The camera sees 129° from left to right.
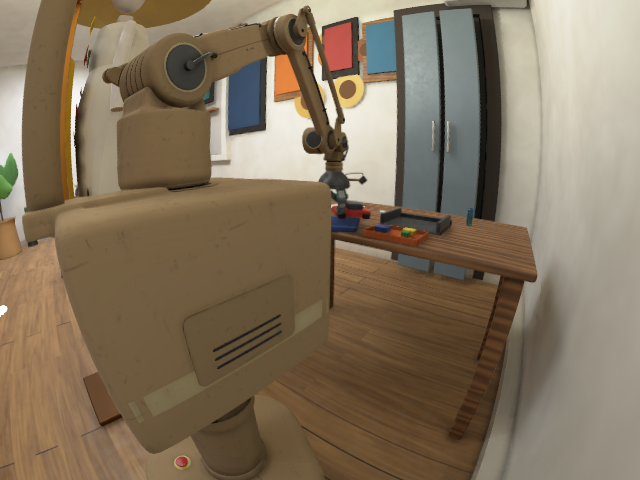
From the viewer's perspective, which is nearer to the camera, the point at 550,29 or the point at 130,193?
the point at 130,193

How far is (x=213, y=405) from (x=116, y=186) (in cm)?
113.7

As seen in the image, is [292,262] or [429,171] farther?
[429,171]

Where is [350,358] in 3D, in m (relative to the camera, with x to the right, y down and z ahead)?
(0.155, 0.602, 1.351)

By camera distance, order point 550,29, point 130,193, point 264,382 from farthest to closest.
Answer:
1. point 550,29
2. point 264,382
3. point 130,193

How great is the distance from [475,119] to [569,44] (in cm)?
120.5

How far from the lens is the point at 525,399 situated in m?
0.745

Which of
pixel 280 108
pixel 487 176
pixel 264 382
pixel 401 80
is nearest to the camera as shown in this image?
pixel 264 382

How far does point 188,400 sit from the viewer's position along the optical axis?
263 mm

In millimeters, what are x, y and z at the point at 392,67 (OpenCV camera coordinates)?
(674, -1604, 2245)

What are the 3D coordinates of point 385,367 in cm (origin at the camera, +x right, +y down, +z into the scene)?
(32.1, 62.6, 127.2)

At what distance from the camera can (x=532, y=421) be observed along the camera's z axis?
0.558 metres

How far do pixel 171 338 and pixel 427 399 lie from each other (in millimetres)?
1171

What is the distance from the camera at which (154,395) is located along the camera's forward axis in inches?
8.94

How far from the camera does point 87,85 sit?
34.03 inches

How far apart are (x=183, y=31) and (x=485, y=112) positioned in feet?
14.625

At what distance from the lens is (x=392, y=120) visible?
2.455 metres

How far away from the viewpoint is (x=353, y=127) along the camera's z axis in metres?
2.726

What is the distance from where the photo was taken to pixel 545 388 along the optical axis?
577 mm

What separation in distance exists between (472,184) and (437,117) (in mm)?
588

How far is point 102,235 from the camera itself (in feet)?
0.585

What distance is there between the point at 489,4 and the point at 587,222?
88.48 inches

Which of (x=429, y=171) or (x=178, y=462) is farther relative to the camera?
(x=429, y=171)
